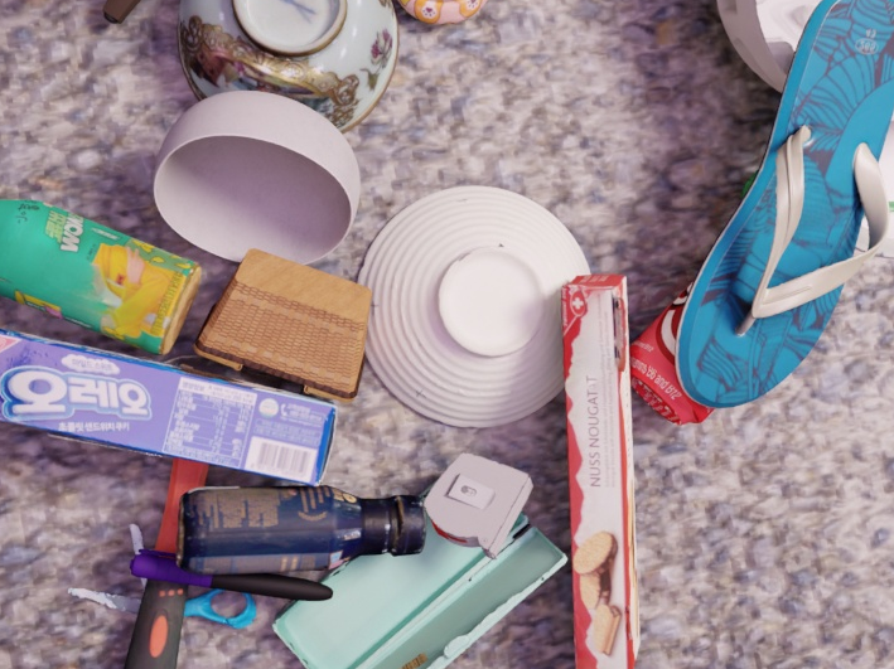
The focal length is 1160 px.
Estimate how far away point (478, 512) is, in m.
0.777
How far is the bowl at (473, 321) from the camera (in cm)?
81.1
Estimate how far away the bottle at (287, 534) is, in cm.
75.7
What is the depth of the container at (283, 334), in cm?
78.0
